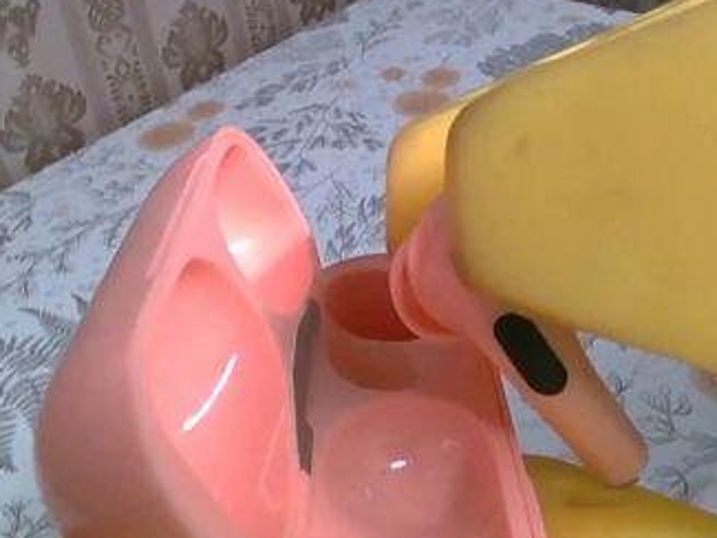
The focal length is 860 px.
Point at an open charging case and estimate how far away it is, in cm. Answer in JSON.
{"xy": [365, 536], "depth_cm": 7.0}
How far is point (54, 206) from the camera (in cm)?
54.4
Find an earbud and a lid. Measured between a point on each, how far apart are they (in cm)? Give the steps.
Earbud: at (537, 360), depth: about 6.9 cm
Lid: at (177, 404), depth: about 6.4 cm
Offset across the image: about 2.8 cm
Depth offset = 6.9 - 6.4 = 0.5 cm
Total distance = sqrt(offset across the image^2 + depth offset^2) = sqrt(2.8^2 + 0.5^2) = 2.8 cm
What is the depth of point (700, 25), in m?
0.06
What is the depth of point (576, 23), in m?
0.70
